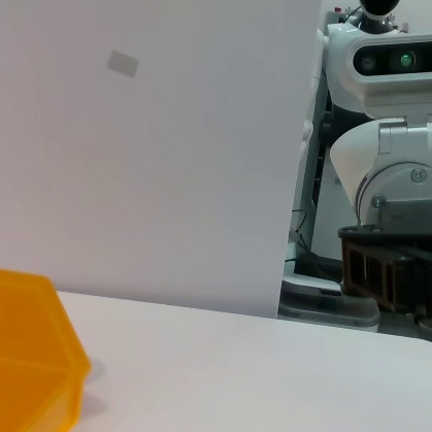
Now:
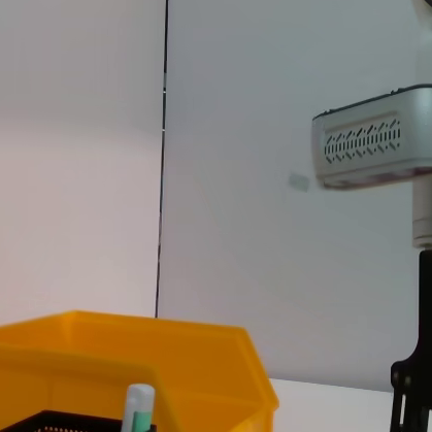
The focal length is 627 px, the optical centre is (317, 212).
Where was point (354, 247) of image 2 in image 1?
[188, 152]
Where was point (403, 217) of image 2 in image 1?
[249, 122]
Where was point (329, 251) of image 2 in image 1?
[158, 152]
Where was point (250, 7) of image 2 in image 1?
out of view
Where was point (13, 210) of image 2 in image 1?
out of view
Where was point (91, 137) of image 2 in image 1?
out of view
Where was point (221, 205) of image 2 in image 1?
[17, 81]
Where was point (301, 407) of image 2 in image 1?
[117, 337]
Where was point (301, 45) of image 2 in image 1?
out of view
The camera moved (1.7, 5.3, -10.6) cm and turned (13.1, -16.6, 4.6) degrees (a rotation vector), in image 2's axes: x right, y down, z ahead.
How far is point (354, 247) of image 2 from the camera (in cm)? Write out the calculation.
Same point in image 1: (188, 152)
Lens distortion: small
Corrected for the turn = (188, 152) rotated by (-13.1, 16.6, -4.6) degrees = (373, 300)
Shift in y = 300 - 247 = 53 px
Pixels from centre = 300 - 212 = 88 px
Depth = (focal length · move down - pixels from centre · move ahead) / shift = (627 · 5.3 - 88 · (-10.6)) / 53 = (3323.1 - (-932.8)) / 53 = 4255.9 / 53 = 80.3 cm
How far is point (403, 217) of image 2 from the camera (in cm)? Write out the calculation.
Same point in image 1: (249, 122)
Lens distortion: small
Corrected for the turn = (249, 122) rotated by (-13.1, 16.6, -4.6) degrees = (431, 265)
Shift in y = 265 - 217 = 48 px
Pixels from centre = 265 - 212 = 53 px
Depth = (focal length · move down - pixels from centre · move ahead) / shift = (627 · 5.3 - 53 · (-10.6)) / 48 = (3323.1 - (-561.8)) / 48 = 3884.9 / 48 = 80.9 cm
